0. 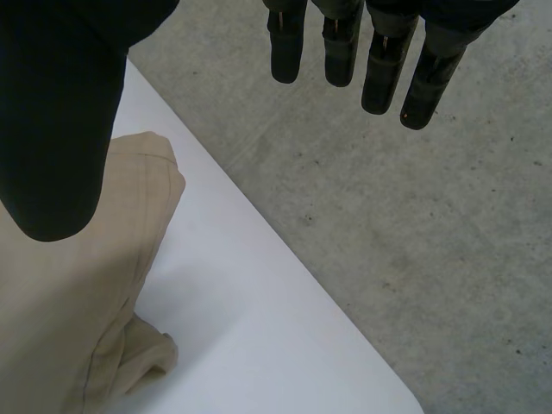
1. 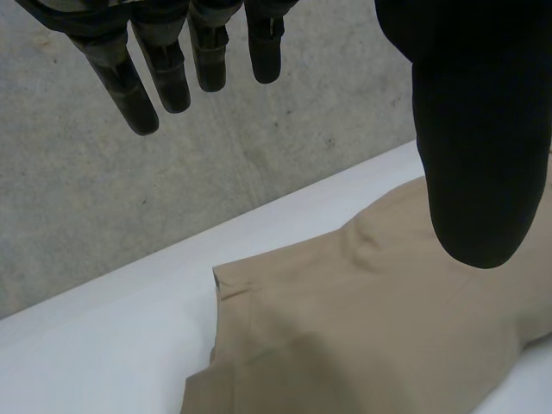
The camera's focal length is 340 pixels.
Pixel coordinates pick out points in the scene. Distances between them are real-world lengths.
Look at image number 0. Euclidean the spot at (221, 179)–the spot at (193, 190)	11.8 centimeters
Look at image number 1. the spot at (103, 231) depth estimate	63.3 centimeters
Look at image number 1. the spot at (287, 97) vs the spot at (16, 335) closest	the spot at (16, 335)
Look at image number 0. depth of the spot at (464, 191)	61.6 centimeters
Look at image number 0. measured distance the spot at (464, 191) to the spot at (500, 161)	7.6 centimeters
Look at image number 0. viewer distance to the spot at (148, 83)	81.7 centimeters
